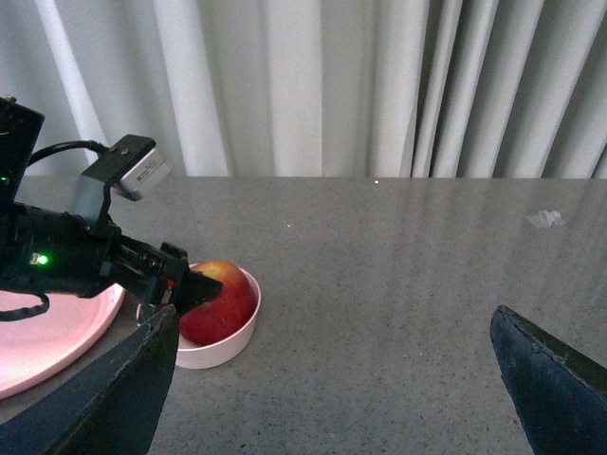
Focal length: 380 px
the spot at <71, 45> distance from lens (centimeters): 58.0
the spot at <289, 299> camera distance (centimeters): 43.5
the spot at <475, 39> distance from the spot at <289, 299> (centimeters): 45.9
